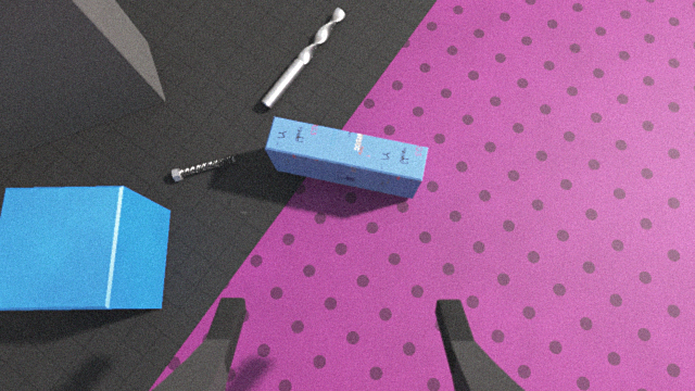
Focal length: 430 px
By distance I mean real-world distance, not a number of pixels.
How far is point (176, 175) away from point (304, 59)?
97 millimetres.
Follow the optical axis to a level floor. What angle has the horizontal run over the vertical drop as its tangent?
15°.
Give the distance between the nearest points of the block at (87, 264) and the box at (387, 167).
60 millimetres.
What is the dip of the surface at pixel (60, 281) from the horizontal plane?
0°.
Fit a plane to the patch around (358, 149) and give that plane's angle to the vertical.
90°.
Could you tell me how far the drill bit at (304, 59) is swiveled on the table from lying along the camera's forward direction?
38°.
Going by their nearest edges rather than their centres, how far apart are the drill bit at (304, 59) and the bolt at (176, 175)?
33 millimetres.
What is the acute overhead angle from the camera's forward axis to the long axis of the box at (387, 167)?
74°.
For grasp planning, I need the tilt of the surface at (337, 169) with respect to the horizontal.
90°.
